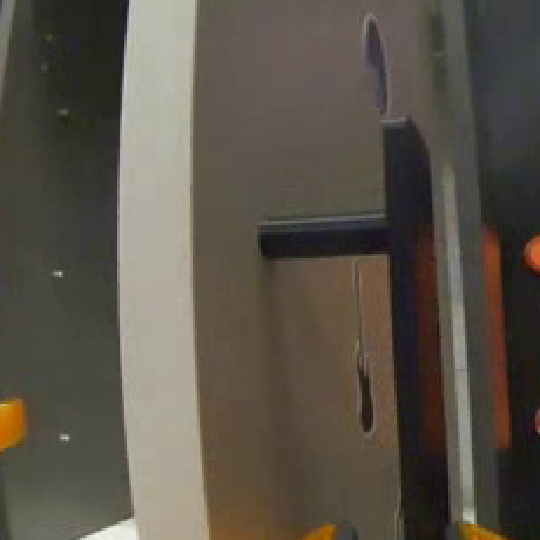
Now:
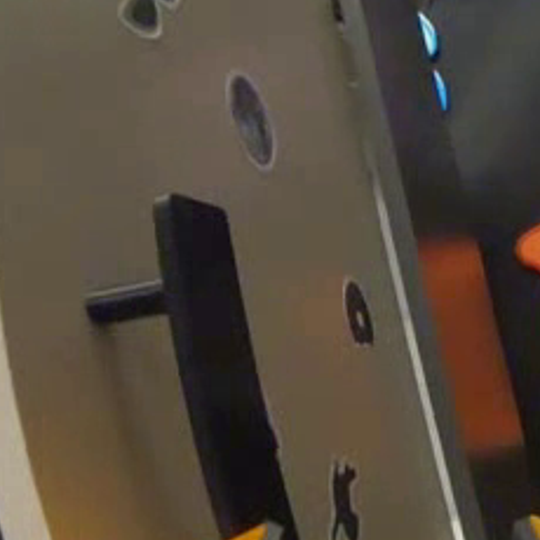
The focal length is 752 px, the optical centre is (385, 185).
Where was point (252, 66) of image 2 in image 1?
[381, 13]
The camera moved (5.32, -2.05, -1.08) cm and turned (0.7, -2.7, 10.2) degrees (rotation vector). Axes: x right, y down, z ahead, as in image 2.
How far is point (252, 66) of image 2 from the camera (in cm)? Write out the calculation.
Match in image 1: (381, 13)
Lens distortion: too large to triangulate
Depth ≈ 33.3 cm
